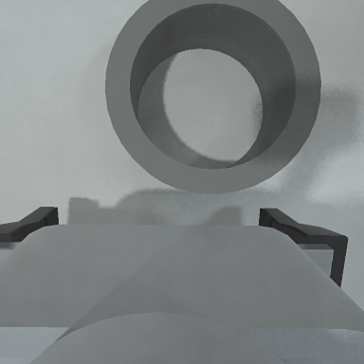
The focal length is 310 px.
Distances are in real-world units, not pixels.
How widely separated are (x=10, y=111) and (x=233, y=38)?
13.7 centimetres

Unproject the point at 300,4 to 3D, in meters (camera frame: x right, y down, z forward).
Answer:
(0.072, -0.108, 0.196)

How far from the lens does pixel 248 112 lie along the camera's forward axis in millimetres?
194

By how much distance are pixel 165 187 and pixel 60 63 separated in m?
0.10

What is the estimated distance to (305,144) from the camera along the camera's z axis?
196 mm

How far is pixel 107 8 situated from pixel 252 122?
4.45 inches

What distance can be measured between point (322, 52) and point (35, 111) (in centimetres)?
17.9

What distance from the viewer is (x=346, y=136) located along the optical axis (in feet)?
0.65

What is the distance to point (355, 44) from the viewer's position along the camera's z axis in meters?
0.20

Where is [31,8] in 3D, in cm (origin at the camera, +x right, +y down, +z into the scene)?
(-9.2, -10.7, 18.6)

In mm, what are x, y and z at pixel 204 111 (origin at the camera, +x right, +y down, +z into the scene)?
(13, -43, 192)

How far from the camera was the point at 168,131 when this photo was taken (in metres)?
0.19

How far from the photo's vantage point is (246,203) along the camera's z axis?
193 mm

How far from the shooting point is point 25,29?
18.6 cm

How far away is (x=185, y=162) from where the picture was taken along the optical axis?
0.627 feet

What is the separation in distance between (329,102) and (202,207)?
100 mm

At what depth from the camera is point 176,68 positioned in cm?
19.1
